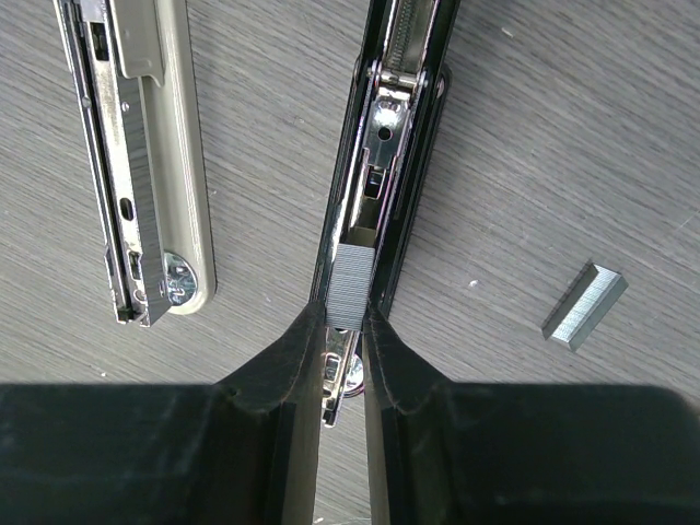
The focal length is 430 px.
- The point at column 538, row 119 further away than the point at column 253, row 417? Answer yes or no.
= yes
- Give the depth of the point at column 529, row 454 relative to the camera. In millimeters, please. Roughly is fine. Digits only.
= 30
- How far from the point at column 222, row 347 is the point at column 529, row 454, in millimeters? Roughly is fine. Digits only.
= 205
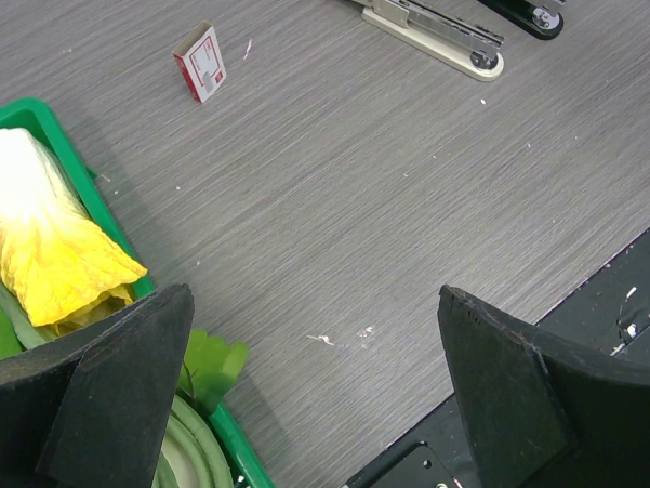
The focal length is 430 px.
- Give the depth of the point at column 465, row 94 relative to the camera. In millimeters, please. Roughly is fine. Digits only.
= 421
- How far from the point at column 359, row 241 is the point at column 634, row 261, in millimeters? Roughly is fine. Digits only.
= 255
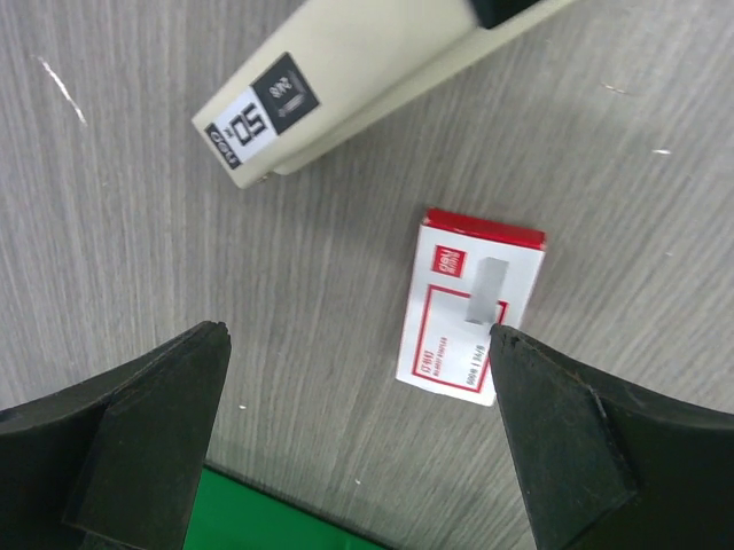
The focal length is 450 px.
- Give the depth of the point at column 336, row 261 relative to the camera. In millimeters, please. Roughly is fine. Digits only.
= 172
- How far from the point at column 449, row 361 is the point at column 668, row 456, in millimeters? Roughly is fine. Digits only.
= 104
